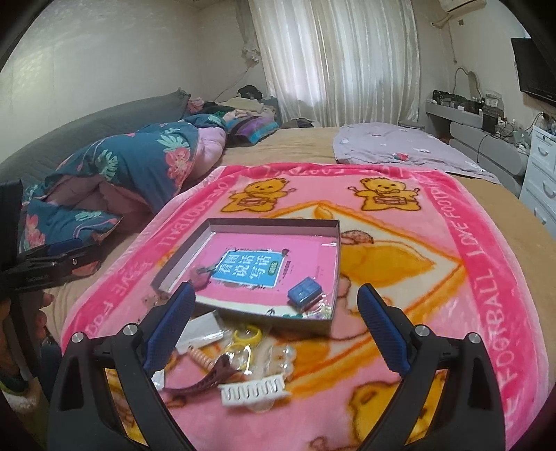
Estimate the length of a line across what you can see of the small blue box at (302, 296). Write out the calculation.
Real size ≈ 5.0 cm
Edge pixels: (291, 305), (319, 284)
Apparent size = √((319 - 291)² + (305 - 284)²) = 35 px
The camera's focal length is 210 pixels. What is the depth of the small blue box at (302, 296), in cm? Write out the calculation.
Distance = focal length · real size / apparent size = 210 · 5.0 / 35 = 30.0 cm
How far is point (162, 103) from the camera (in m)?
1.525
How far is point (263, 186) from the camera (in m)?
0.682
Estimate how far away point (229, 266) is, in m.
0.389
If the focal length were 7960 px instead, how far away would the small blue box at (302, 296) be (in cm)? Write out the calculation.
Distance = focal length · real size / apparent size = 7960 · 5.0 / 35 = 1137.1 cm
